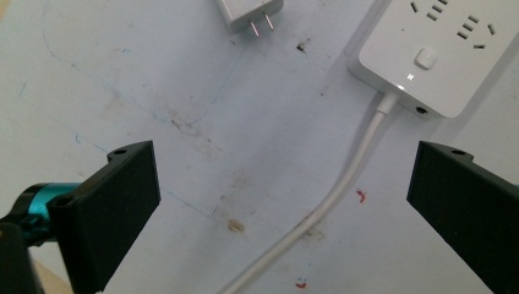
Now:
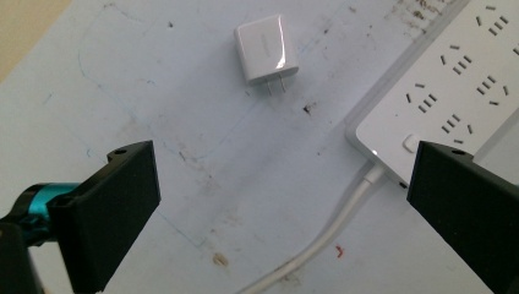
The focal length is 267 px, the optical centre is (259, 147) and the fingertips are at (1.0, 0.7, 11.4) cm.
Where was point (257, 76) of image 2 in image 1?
[239, 16]
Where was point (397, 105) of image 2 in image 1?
[401, 19]
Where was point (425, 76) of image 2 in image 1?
out of view
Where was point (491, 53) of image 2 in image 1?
out of view
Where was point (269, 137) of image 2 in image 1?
[265, 86]
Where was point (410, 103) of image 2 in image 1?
[417, 13]
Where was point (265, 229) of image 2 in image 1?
[277, 186]
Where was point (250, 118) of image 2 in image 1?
[240, 69]
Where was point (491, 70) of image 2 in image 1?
out of view
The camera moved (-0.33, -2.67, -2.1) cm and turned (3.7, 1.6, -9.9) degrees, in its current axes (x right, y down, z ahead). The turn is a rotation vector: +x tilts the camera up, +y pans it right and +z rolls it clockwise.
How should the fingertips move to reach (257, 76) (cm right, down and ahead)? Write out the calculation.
Match in image 1: (239, 16)
Lens distortion: small
With the camera's turn undone = (239, 16) rotated by (-3.7, -1.6, 9.9) degrees = (253, 34)
Parallax in y = 34 - 76 = -42 px
Pixels from centre = 34 - 147 = -113 px
Depth = (focal length * move down - pixels from centre * move ahead) / parallax = (267 * (-2.67) - (-113) * (-2.1)) / (-42) = (-712.89 - 237.3) / (-42) = -950.19 / (-42) = 22.6 cm
Right of the camera = (x - centre x) * depth / focal length = (257 - 259) * 22.6 / 267 = -0.2 cm
Down from the camera = (y - centre y) * depth / focal length = (76 - 147) * 22.6 / 267 = -6.0 cm
From the fingertips = (right, down, depth) - fingertips = (-0.2, -6.0, 22.6) - (1.0, 0.7, 11.4) = (-1.2, -6.7, 11.2) cm
Between the fingers? no
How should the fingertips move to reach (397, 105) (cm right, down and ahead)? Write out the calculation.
Match in image 1: (401, 19)
Lens distortion: small
With the camera's turn undone = (401, 19) rotated by (-3.7, -1.6, 9.9) degrees = (406, 66)
Parallax in y = 66 - 105 = -39 px
Pixels from centre = 66 - 147 = -81 px
Depth = (focal length * move down - pixels from centre * move ahead) / parallax = (267 * (-2.67) - (-81) * (-2.1)) / (-39) = (-712.89 - 170.1) / (-39) = -882.99 / (-39) = 22.6 cm
Right of the camera = (x - centre x) * depth / focal length = (397 - 259) * 22.6 / 267 = 11.7 cm
Down from the camera = (y - centre y) * depth / focal length = (105 - 147) * 22.6 / 267 = -3.6 cm
From the fingertips = (right, down, depth) - fingertips = (11.7, -3.6, 22.6) - (1.0, 0.7, 11.4) = (10.7, -4.3, 11.2) cm
Between the fingers? no
